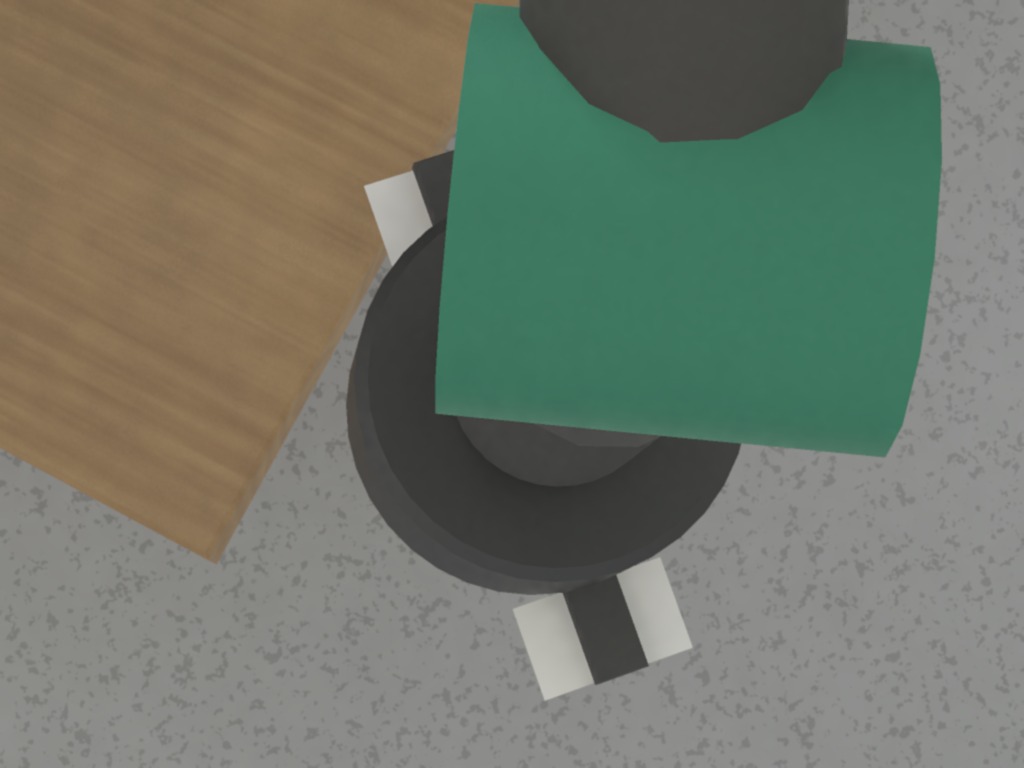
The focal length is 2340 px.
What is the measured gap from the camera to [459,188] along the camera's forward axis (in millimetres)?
325

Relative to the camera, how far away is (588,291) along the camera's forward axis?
0.33 metres

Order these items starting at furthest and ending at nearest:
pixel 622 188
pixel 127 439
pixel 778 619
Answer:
1. pixel 778 619
2. pixel 127 439
3. pixel 622 188

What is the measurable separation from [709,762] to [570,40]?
4.016ft

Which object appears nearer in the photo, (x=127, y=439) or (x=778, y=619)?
(x=127, y=439)

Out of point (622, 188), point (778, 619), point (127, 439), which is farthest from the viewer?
point (778, 619)

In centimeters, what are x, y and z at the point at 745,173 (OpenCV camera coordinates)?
(3.2, -2.9, 32.5)

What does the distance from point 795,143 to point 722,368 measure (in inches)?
1.31

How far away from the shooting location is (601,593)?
53.2 centimetres

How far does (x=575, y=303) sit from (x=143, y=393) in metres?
0.52

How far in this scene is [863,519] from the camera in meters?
1.53

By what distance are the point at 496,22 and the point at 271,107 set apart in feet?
1.67

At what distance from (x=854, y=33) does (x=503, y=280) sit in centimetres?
128.9

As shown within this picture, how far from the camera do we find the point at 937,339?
154.8 centimetres

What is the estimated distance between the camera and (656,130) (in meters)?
0.33

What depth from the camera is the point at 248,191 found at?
83.5 centimetres

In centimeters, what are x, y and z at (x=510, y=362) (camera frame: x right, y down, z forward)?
(0.0, -0.3, 33.5)

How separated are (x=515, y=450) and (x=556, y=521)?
0.04 meters

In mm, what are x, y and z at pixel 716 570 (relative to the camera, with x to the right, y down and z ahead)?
(133, 122, 1527)

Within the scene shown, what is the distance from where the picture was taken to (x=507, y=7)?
1.134 feet

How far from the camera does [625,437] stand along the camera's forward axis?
1.342 ft

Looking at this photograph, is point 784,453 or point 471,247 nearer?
point 471,247

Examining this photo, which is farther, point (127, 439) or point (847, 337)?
point (127, 439)
